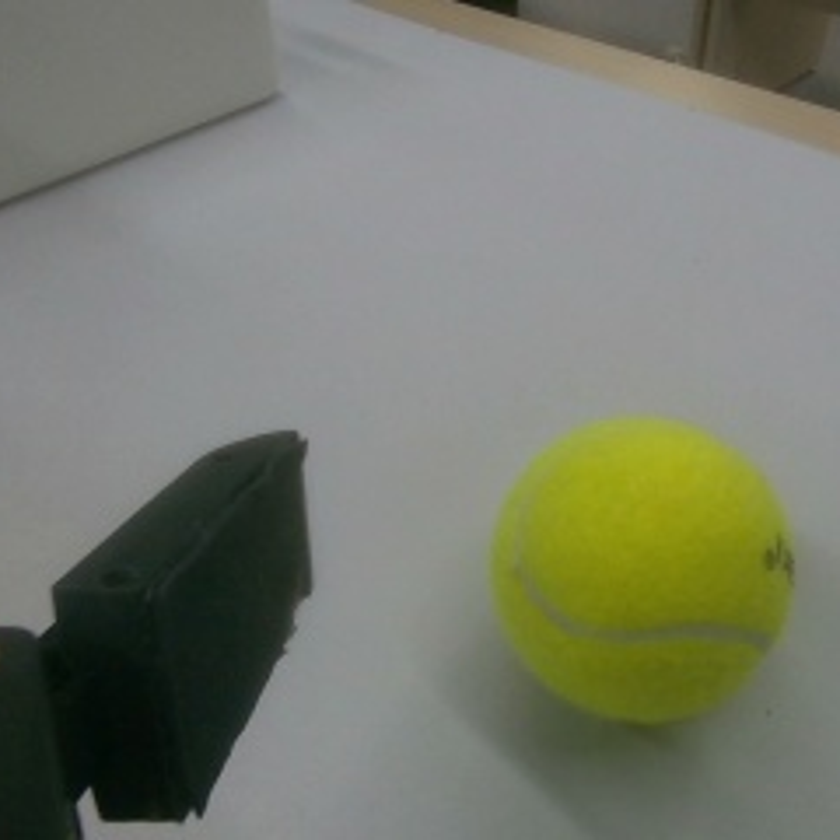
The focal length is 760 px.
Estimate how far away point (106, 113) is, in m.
0.369
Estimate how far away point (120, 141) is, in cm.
38.0
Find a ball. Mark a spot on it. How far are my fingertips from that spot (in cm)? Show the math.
Where the fingertips would meet: pixel (587, 464), depth ~ 11.2 cm
Ball: pixel (645, 572), depth ~ 14.0 cm
Forward = object depth - fingertip depth = 14.0 - 11.2 = 2.8 cm
Right of the fingertips ~ 1.3 cm
Down from the fingertips ~ 2.2 cm
Distance = sqrt(forward**2 + right**2 + down**2) = sqrt(2.8**2 + 1.3**2 + 2.2**2) = 3.8 cm
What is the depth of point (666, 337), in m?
0.285
